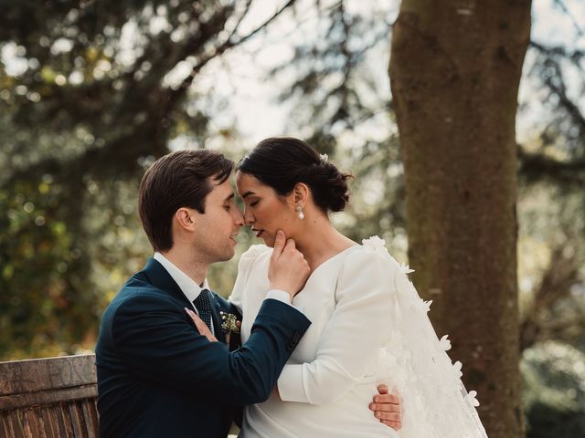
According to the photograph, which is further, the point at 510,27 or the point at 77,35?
the point at 77,35

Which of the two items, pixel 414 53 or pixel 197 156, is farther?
pixel 414 53

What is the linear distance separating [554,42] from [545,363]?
11198 mm

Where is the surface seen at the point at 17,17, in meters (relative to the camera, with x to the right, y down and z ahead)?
(-1.80, -1.32, 5.18)

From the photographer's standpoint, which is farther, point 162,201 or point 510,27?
point 510,27

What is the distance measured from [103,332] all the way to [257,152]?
827 mm

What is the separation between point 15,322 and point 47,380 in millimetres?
7317

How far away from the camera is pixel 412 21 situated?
13.2 feet

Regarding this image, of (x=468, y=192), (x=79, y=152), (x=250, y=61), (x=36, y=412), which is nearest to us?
(x=36, y=412)

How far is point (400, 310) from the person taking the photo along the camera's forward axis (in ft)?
9.16

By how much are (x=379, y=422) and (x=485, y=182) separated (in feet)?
5.51

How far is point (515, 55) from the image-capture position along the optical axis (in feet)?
13.5

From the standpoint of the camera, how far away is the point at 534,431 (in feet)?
49.1

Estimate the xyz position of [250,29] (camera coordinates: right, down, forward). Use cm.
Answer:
(-28, -126, 525)

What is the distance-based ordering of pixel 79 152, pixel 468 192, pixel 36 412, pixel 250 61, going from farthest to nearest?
pixel 79 152 > pixel 250 61 > pixel 468 192 > pixel 36 412

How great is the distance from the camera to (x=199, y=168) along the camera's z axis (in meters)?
2.78

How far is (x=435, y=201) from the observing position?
398cm

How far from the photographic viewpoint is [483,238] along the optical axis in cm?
392

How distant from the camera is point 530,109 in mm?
6816

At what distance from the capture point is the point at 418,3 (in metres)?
4.05

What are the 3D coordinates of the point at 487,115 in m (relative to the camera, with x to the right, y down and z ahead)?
(0.99, -0.52, 4.00)

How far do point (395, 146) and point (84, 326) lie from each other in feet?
17.8

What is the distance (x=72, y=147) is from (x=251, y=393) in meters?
5.66
